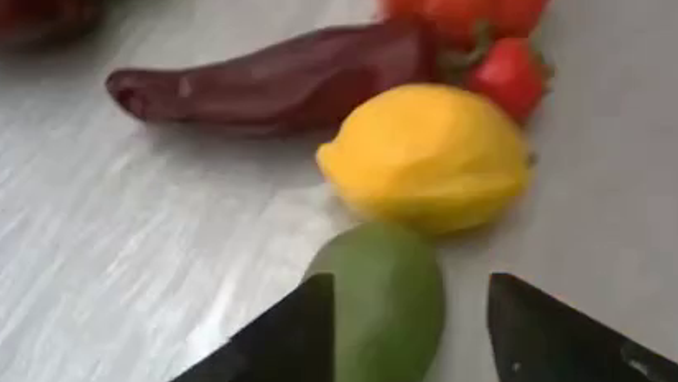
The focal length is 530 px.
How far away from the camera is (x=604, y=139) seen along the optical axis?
0.713ft

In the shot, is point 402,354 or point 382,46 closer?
point 402,354

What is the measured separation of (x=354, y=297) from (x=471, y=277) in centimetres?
5.9

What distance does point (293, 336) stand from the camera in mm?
76

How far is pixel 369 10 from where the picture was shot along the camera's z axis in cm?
25.5

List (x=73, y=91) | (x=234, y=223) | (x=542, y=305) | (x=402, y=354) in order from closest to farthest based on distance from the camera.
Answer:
1. (x=542, y=305)
2. (x=402, y=354)
3. (x=234, y=223)
4. (x=73, y=91)

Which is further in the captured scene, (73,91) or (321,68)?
(73,91)

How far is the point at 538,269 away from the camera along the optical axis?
19.2cm

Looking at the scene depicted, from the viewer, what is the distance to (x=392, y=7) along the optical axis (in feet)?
0.714

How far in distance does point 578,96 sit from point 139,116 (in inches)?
7.17

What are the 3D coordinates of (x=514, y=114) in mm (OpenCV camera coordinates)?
(66, -29, 198)

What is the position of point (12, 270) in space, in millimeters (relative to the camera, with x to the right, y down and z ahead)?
(-121, 30, 201)

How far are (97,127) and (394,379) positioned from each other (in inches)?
6.42

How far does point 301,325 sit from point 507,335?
3.7 cm

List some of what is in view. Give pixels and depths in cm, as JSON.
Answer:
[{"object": "small red pepper", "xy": [509, 76], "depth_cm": 19.4}, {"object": "yellow lemon", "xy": [425, 158], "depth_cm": 16.6}]

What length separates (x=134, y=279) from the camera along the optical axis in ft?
0.648

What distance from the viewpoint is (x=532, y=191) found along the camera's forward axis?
0.680 ft

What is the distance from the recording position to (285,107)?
0.195m
